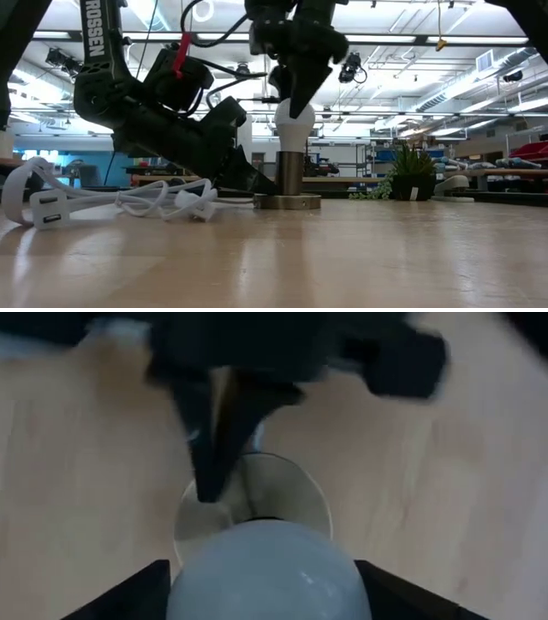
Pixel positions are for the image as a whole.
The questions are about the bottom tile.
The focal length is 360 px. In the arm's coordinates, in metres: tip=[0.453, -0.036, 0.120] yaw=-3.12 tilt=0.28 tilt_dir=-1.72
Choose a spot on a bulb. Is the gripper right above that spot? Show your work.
Bulb: at (266, 592)
Where the gripper would land: (258, 572)
Error right in the image ≈ -0.001 m
Error up in the image ≈ 0.001 m
Image right, in the arm's axes = (cos(yaw), sin(yaw)) = (cos(-3.12), sin(-3.12)) = (-1.000, -0.022)
Image up, in the arm's axes = (-sin(yaw), cos(yaw)) = (0.022, -1.000)
Move = error right * image right + error up * image up = -0.001 * (-1.000, -0.022) + 0.001 * (0.022, -1.000) = (0.001, -0.001) m
New position = tip + move = (0.453, -0.036) + (0.001, -0.001) = (0.454, -0.037) m
Length of the move = sqrt(0.001^2 + (-0.001)^2) = 0.001 m
Lined up (within 0.02 m)? 0.001 < 0.02, so yes
